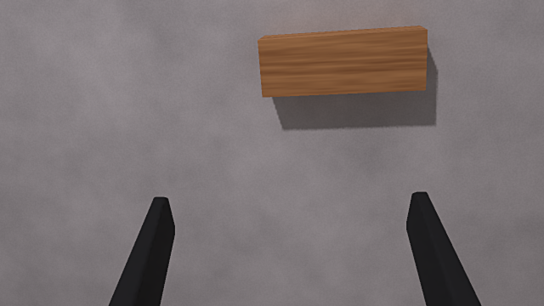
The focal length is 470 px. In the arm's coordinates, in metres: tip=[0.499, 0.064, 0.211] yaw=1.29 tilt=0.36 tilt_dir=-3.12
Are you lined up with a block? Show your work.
Block: pixel (343, 61)
Spot straight below the gripper: (310, 118)
Offset right in the picture ≈ 0.017 m
Offset up in the picture ≈ 0.034 m
Picture right, in the arm's axes = (cos(yaw), sin(yaw)) = (cos(1.29), sin(1.29)) = (0.277, 0.961)
Picture up, in the arm's axes = (-sin(yaw), cos(yaw)) = (-0.961, 0.277)
Move = offset right · picture right + offset up · picture up = 0.017 · (0.277, 0.961) + 0.034 · (-0.961, 0.277) = (-0.028, 0.026) m
Target = tip + move = (0.499, 0.064) + (-0.028, 0.026) = (0.471, 0.090) m
Distance to move = √((-0.028)² + 0.026²) = 0.038 m
Lined up (within 0.02 m)? 0.038 ≥ 0.02, so no
